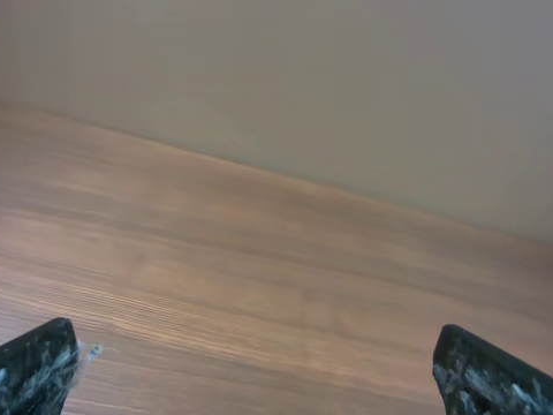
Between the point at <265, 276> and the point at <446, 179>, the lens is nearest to the point at <265, 276>.
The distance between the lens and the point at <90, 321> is 28.5 centimetres.
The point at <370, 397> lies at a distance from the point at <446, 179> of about 44.3 centimetres.
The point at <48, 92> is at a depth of 57.3 centimetres.
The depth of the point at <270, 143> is 61.3 centimetres.
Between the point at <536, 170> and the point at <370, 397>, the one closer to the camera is the point at <370, 397>.
